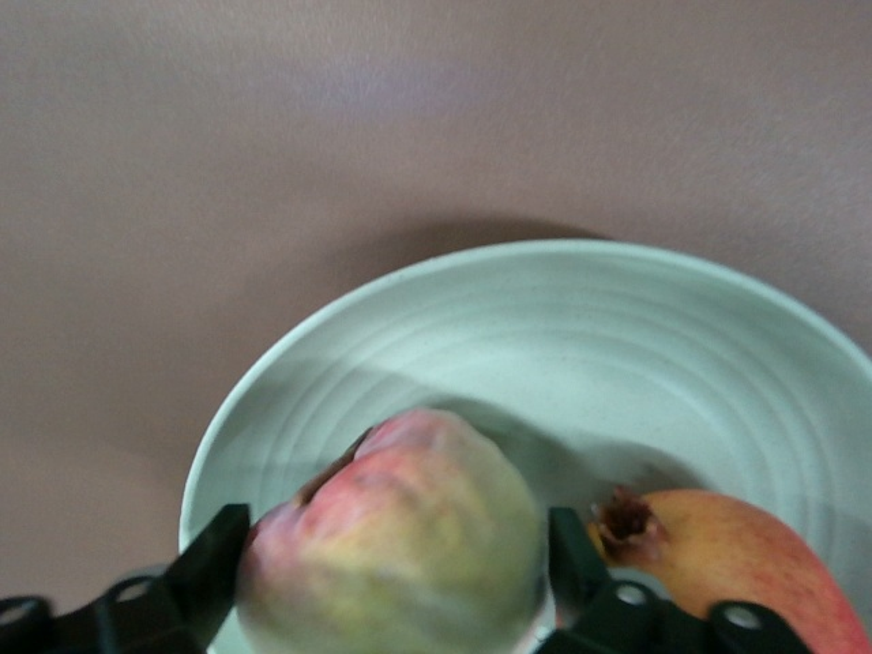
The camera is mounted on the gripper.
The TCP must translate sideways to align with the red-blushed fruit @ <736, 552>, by 3.3 in right.
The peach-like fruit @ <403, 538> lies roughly 1.9 in from the fingertips.
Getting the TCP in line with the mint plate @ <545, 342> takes 1.7 in right and 2.2 in up.
